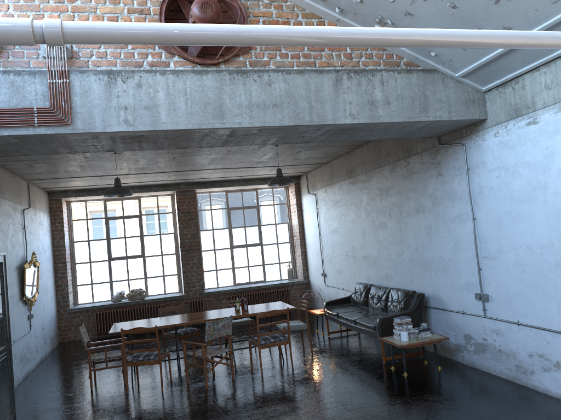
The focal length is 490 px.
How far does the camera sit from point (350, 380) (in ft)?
22.9

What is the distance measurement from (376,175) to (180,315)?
180 inches

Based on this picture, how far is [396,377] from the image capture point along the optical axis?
6.89 m

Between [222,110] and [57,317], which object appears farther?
[57,317]

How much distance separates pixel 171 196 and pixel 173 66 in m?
9.02

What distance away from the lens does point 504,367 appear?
6.41 meters

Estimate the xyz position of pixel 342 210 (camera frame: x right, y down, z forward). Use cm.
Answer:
(144, 1, 1136)

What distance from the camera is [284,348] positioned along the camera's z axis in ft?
30.8

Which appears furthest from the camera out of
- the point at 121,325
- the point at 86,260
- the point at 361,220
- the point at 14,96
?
the point at 86,260

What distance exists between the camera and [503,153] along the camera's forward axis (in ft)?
20.1

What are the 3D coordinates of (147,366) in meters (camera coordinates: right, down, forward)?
(-2.48, 2.90, 9.02)

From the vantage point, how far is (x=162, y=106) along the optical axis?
5.28 meters

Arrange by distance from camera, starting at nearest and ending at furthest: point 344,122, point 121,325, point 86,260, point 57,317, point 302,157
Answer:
point 344,122, point 121,325, point 302,157, point 57,317, point 86,260

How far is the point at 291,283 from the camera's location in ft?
45.9

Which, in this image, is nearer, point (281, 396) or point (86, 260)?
point (281, 396)

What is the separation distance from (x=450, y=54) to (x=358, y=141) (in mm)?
3955

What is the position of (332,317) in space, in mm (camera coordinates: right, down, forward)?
(1038, 2158, 9741)

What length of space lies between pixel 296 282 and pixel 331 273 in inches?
76.3

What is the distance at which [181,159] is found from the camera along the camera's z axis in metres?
9.78

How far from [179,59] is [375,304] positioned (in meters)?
5.76

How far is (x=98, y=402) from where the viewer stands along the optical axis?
706 centimetres

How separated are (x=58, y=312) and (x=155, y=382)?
19.4 ft
